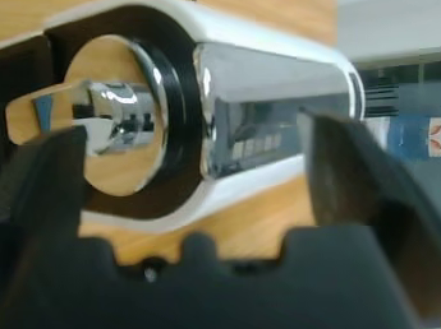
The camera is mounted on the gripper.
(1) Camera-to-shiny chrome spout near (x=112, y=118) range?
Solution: approx. 133 mm
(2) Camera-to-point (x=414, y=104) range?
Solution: approx. 2419 mm
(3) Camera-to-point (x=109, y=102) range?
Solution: approx. 132 mm
